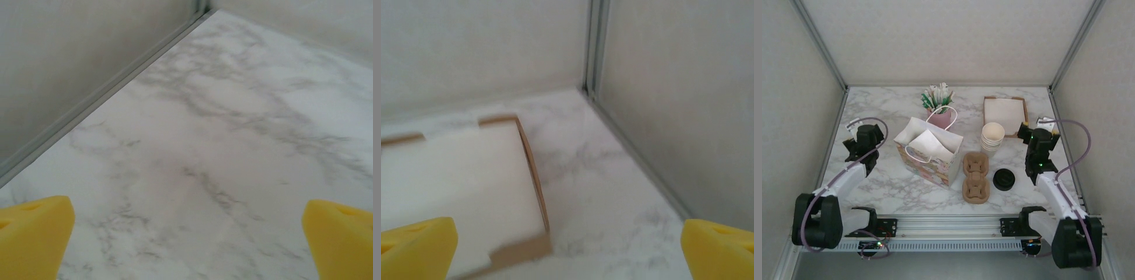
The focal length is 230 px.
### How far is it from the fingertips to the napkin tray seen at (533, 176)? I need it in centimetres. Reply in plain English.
It measures 21.1 cm.

